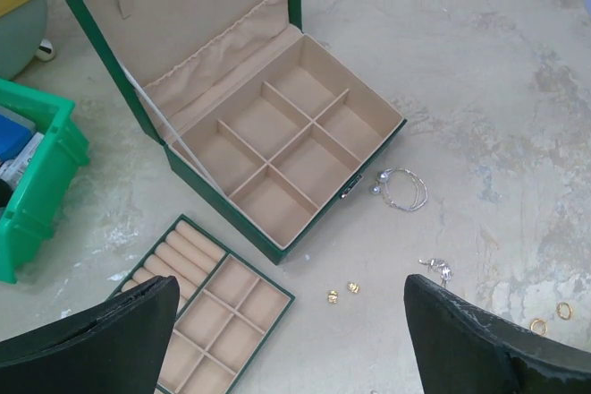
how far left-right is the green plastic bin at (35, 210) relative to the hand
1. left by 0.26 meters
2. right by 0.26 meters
1.
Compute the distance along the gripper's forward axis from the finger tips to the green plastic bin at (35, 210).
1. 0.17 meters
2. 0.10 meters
1.
